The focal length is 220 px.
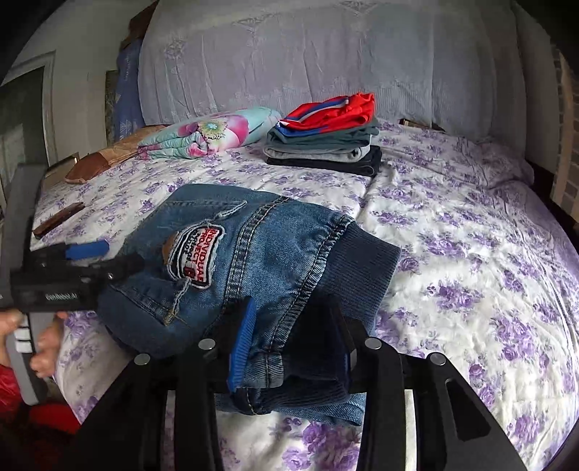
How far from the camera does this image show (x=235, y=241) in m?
0.124

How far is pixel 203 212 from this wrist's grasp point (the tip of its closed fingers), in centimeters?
10.1

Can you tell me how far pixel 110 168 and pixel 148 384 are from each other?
2.898 feet

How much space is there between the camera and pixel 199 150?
554mm

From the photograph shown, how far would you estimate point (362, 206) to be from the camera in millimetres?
330

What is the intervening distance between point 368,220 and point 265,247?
0.208 m

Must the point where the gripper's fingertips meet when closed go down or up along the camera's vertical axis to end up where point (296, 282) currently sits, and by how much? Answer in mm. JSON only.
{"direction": "up", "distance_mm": 19}

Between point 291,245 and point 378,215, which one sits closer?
point 291,245

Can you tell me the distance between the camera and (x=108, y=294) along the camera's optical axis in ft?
0.400

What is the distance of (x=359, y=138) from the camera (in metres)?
0.416

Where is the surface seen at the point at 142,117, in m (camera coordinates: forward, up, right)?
(0.969, 0.796, -0.911)

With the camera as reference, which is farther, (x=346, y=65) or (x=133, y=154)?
(x=133, y=154)

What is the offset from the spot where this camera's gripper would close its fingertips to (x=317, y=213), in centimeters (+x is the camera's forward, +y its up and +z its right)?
(1.0, 5.7, 1.6)

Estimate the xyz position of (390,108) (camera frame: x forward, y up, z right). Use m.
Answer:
(0.611, 0.481, 0.345)

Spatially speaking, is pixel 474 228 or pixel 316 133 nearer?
pixel 474 228

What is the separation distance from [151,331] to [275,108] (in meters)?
0.953

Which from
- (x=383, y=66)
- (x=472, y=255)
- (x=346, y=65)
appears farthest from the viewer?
(x=346, y=65)

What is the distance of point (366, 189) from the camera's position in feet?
1.302

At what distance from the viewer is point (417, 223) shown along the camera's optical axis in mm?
288

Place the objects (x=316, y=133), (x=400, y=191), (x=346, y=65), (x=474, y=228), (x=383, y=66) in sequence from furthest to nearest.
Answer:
(x=346, y=65) > (x=383, y=66) > (x=316, y=133) > (x=400, y=191) > (x=474, y=228)

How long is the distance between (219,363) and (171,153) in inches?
28.84

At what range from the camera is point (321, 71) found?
2.146 ft

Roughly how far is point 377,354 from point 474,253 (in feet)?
0.883

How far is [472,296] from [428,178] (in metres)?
0.389

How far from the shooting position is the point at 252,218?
0.134 m

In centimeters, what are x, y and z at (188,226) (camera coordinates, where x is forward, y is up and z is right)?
(14.2, 1.4, -7.1)

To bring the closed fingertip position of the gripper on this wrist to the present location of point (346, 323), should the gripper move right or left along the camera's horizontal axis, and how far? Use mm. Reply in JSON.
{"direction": "right", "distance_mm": 22}
